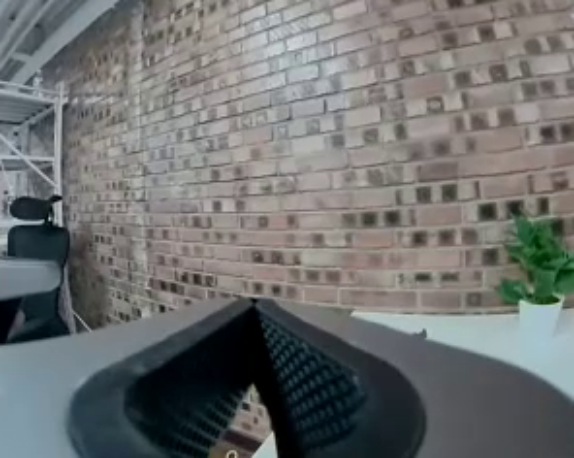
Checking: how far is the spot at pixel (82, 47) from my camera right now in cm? Close to 145.2 cm.
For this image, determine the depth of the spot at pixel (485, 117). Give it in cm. I'd say 67.7 cm.
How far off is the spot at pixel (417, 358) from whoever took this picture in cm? Looks like 7.8 cm.
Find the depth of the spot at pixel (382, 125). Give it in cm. That's 79.8 cm.
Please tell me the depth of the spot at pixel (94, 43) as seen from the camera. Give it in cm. It's about 138.3 cm away.
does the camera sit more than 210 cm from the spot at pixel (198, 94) no
